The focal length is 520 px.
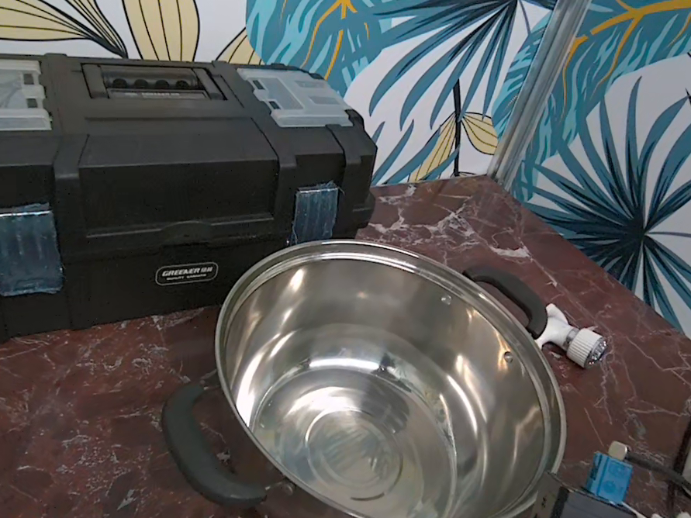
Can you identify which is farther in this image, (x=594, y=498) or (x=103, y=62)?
(x=103, y=62)

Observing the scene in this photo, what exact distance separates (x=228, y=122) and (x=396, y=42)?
0.37 m

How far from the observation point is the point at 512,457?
1.283ft

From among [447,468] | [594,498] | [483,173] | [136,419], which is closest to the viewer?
[594,498]

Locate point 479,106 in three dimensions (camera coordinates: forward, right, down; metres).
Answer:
(0.913, 0.224, -0.240)

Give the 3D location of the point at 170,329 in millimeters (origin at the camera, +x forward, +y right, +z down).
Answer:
(510, -177, 67)

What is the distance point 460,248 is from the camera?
75.6 centimetres

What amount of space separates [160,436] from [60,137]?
0.24m

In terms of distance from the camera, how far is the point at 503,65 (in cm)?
89.0

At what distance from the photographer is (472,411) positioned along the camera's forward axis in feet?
1.49

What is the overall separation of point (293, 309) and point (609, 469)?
0.29 meters

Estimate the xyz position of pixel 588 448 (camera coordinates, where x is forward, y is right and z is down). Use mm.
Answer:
(527, 240, 178)

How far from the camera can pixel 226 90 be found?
52.4 centimetres

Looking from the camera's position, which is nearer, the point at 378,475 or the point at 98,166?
the point at 98,166

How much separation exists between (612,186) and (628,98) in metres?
0.12

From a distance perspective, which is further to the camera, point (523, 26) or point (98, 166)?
point (523, 26)

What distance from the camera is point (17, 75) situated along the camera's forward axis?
442mm

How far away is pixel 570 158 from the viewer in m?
0.91

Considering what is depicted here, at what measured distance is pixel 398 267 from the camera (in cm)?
48.0

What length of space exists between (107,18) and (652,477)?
0.70 metres

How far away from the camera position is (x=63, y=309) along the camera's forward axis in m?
0.45

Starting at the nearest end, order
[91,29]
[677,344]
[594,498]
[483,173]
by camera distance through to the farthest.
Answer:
[594,498] → [91,29] → [677,344] → [483,173]

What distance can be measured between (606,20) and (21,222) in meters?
0.84
